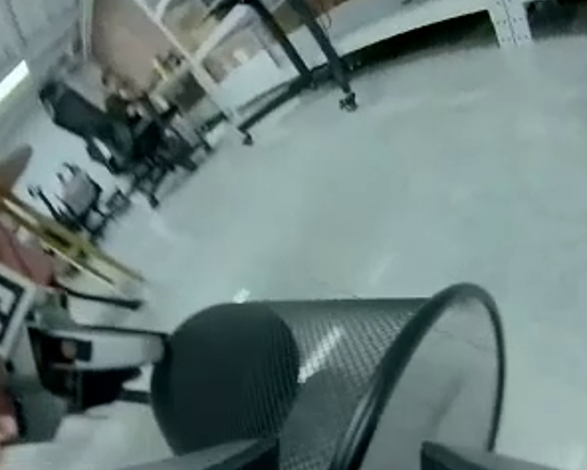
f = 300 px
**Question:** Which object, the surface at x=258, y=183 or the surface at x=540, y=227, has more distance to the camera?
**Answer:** the surface at x=258, y=183

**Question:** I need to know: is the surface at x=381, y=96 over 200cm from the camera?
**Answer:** no

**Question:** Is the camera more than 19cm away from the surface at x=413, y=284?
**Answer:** yes

